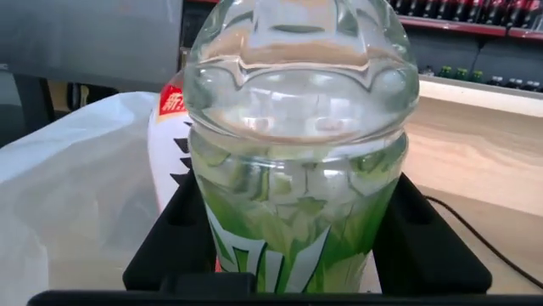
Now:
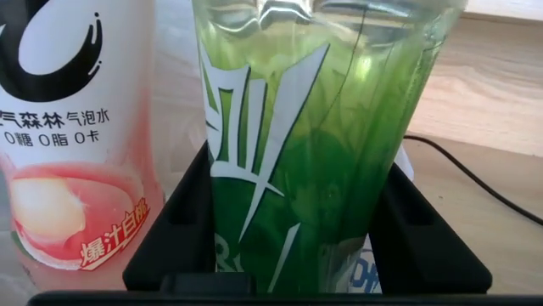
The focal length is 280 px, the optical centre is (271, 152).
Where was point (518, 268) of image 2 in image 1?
out of view
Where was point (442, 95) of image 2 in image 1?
[455, 158]
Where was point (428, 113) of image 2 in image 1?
[442, 172]
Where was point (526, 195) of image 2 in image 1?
[528, 256]
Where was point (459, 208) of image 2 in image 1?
hidden
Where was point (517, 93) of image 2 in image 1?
[522, 161]
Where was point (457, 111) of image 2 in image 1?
[469, 172]
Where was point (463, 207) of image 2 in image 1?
hidden
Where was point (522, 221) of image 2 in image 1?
[521, 280]
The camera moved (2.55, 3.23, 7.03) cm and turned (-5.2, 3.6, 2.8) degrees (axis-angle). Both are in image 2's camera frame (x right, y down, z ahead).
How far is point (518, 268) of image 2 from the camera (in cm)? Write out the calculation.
Same point in image 1: out of view, so can't triangulate
Depth ≈ 19.4 cm
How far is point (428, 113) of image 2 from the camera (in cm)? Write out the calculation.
Same point in image 1: (442, 172)
Lens distortion: small
Corrected for the turn = (442, 172) rotated by (5.2, -3.6, -2.8) degrees = (419, 139)
Disparity in y = 139 - 113 = 26 px
Pixels from centre = 139 - 152 = -13 px
Depth = (focal length * move down - pixels from centre * move ahead) / disparity = (280 * 3.23 - (-13) * 7.03) / 26 = (904.4 - (-91.39)) / 26 = 995.79 / 26 = 38.3 cm
